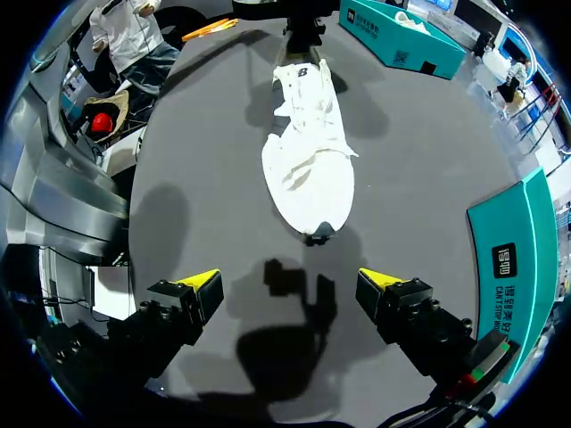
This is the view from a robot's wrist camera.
From the spot at pixel (420, 264), how far is the spot at pixel (446, 171)?
1) 182 mm 2) 288 mm 3) 456 mm 4) 115 mm
Answer: 1
Is the spot at pixel (446, 171) out past 400 mm from the camera?
1) No 2) Yes
Answer: 1
Need to know if the spot at pixel (315, 108) is further from the camera than the spot at pixel (135, 167).
1) No 2) Yes
Answer: 1
Which is farther out, the spot at pixel (245, 345) or the spot at pixel (254, 127)?
1) the spot at pixel (245, 345) 2) the spot at pixel (254, 127)
Answer: 2
Estimate the camera's range to the spot at pixel (408, 226).
1) 59 mm 2) 234 mm 3) 117 mm
Answer: 2
What distance separates the spot at pixel (420, 264) from the camera?
1) 438 mm 2) 624 mm 3) 307 mm 4) 215 mm
Answer: 4
The spot at pixel (135, 167) and the spot at pixel (254, 127): distance?
1) 305 mm 2) 639 mm 3) 210 mm 4) 441 mm
Answer: 2
